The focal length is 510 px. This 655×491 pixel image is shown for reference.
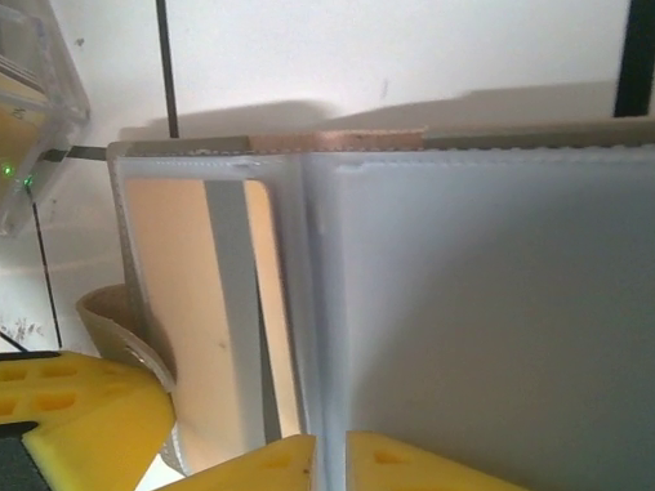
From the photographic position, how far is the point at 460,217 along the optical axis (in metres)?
0.07

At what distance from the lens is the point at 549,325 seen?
6.7 cm

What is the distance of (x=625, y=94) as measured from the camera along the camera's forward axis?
6.5 centimetres

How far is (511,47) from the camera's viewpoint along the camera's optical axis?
0.237 feet

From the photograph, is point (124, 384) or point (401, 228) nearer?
point (401, 228)

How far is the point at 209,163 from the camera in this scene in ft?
0.33

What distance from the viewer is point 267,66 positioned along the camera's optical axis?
103 millimetres

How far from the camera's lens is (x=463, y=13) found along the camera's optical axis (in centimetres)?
7.6

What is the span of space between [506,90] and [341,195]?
0.097 feet

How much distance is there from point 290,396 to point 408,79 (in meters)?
0.06

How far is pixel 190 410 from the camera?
0.13m

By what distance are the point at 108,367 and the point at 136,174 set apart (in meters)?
0.06

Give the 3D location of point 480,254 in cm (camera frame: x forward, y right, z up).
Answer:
(7.1, 2.1, -0.1)

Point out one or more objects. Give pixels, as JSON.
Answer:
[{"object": "clear sleeve", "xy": [515, 343]}]

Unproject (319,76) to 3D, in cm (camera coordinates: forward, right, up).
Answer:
(9.5, -0.2, 3.1)

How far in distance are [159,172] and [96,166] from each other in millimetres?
55

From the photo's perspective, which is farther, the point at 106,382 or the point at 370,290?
the point at 106,382

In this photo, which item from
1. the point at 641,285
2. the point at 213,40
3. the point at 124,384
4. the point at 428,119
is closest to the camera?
the point at 641,285
